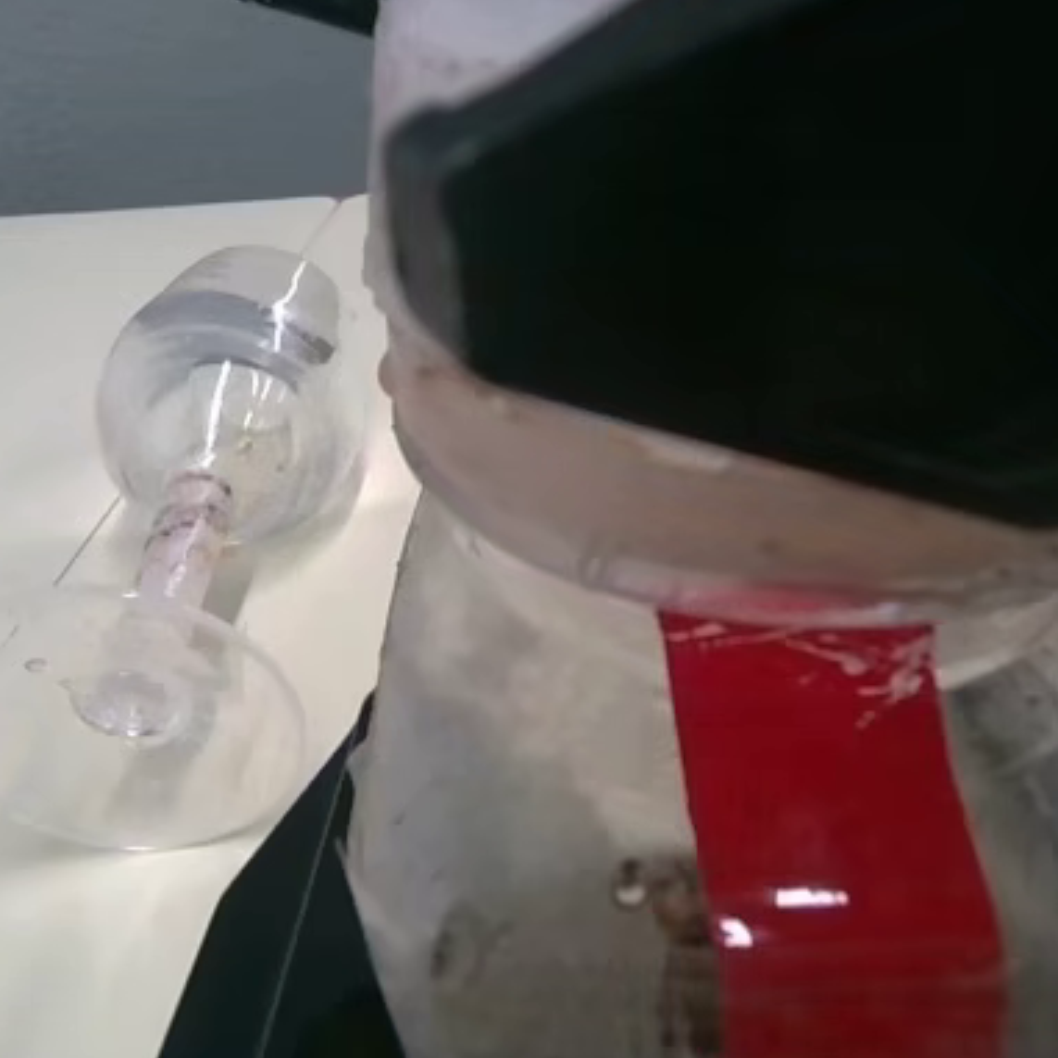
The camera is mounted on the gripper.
> Where along the depth axis is the narrow stem, counting from the camera (cm)? Roughly is fine. Say it as you would aloud.
twenty-six centimetres
> i wonder if the narrow stem is wider than 3.4 centimetres
True or false?
false
